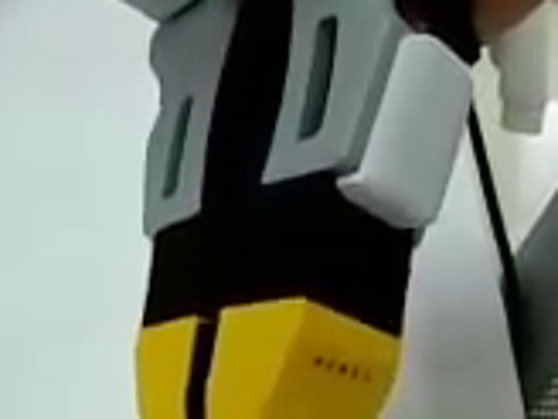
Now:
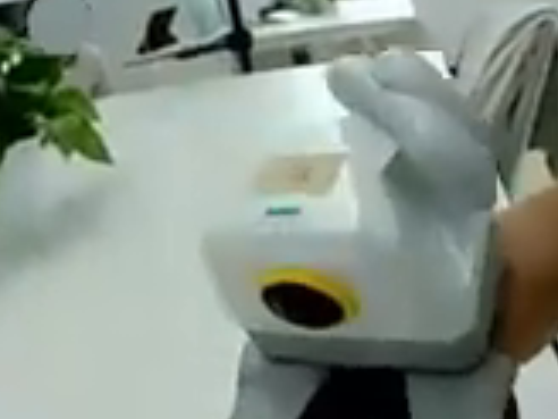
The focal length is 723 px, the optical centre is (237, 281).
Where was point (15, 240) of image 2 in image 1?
out of view
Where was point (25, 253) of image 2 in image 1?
out of view
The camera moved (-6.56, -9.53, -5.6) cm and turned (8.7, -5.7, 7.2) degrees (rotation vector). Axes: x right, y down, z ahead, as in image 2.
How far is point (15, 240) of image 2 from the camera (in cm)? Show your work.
Same point in image 1: out of view, so can't triangulate
Depth by eye ≈ 86.8 cm
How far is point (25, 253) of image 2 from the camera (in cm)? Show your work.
Same point in image 1: out of view, so can't triangulate
Depth by eye ≈ 83.6 cm
